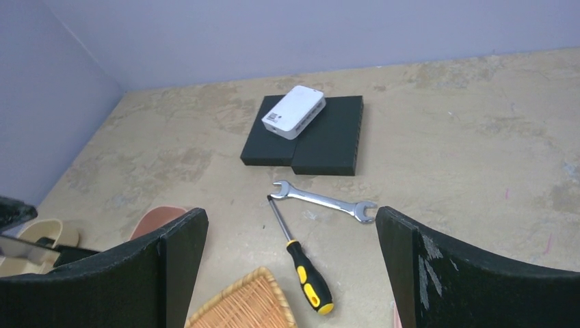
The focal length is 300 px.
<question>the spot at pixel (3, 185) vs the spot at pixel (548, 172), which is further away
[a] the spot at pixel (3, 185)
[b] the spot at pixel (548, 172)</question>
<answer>[a] the spot at pixel (3, 185)</answer>
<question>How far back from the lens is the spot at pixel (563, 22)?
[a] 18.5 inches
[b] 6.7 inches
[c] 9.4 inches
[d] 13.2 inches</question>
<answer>[a] 18.5 inches</answer>
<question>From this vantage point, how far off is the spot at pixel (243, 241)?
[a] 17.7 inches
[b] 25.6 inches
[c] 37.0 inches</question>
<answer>[a] 17.7 inches</answer>
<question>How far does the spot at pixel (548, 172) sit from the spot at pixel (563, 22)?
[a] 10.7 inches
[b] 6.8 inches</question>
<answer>[a] 10.7 inches</answer>
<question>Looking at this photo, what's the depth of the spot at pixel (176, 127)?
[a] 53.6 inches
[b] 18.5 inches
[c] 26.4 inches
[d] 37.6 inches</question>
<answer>[c] 26.4 inches</answer>
